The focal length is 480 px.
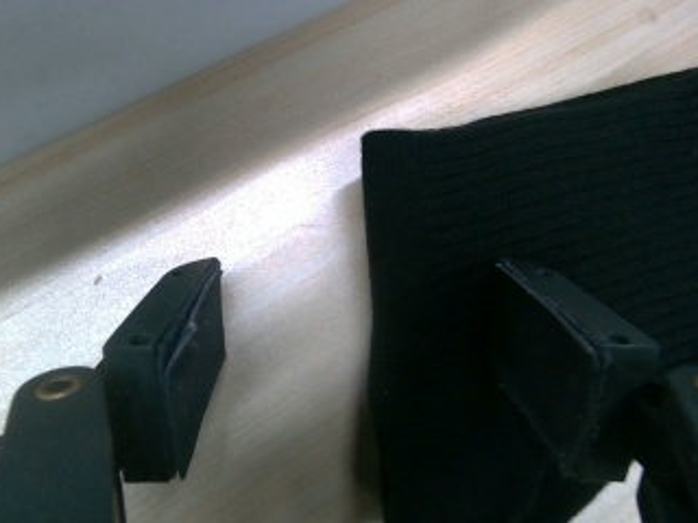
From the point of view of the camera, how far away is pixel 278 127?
0.118m

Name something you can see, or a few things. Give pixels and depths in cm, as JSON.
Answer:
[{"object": "sock", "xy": [570, 219], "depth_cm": 9.9}]

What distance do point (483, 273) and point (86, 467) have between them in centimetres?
7.5

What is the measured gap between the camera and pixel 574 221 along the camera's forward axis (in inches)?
3.92

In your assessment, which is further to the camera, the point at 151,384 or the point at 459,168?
the point at 459,168

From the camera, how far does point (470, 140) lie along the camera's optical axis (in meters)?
0.099

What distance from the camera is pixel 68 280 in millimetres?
100

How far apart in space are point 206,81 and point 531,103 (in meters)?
0.088

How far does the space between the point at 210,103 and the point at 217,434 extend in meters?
0.079

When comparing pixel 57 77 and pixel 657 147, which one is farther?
pixel 657 147

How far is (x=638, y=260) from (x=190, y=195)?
98 mm

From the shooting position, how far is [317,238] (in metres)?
0.114

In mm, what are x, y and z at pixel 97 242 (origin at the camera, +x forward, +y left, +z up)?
(103, 57, 4)

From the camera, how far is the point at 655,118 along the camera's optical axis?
0.109m

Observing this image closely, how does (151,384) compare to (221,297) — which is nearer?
(151,384)

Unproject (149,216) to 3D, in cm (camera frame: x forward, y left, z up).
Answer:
(10.7, 4.6, 1.0)

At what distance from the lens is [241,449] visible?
10.1 centimetres

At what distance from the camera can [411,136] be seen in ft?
0.323
